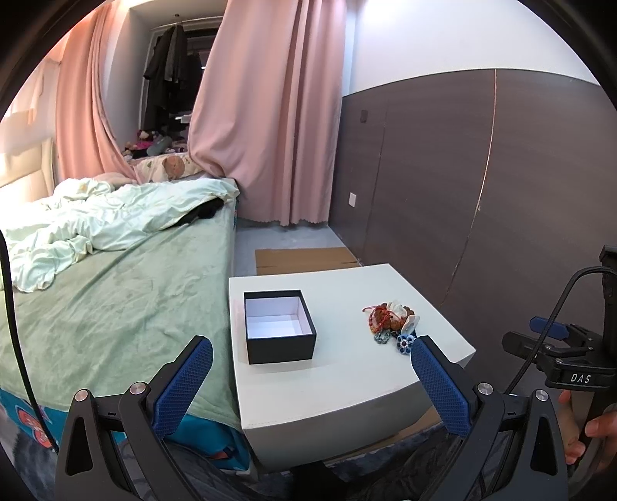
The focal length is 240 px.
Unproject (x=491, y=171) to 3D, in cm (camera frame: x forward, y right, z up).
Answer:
(57.3, 60.4, 32.1)

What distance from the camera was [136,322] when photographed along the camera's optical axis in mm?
366

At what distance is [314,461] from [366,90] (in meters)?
1.910

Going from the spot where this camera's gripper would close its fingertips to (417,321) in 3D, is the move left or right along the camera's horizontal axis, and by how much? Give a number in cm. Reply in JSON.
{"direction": "right", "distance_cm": 20.6}

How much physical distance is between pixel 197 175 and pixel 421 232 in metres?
1.590

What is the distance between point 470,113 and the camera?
0.585 m

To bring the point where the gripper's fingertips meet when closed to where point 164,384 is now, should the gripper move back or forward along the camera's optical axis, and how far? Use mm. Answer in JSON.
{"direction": "back", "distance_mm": 62}

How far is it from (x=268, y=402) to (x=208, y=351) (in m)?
0.234

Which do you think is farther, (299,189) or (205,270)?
(299,189)

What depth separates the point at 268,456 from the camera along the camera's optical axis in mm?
338

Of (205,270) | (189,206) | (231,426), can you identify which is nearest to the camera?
(231,426)

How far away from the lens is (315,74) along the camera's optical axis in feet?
4.431

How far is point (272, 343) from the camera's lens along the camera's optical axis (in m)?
0.326

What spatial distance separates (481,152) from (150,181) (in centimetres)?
213.8

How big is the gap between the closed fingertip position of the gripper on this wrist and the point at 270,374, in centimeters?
24.2

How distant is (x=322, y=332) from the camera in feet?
1.386

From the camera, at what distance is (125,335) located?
0.333 metres

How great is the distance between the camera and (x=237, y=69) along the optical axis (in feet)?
3.885

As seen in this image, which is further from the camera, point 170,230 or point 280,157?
point 280,157

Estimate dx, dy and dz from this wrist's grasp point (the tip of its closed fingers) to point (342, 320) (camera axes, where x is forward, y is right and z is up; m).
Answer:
(0.324, 0.063, -0.069)

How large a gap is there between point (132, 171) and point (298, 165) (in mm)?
1379

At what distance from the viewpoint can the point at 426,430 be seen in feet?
1.977

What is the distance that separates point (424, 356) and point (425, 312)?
446 millimetres

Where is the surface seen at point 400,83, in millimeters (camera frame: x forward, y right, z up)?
(912, 480, 980)

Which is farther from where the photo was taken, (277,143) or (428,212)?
(277,143)

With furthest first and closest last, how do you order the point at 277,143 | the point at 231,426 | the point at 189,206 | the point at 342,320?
the point at 277,143 > the point at 189,206 > the point at 342,320 > the point at 231,426

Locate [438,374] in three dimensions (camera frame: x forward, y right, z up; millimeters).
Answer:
(79, 52, -43)
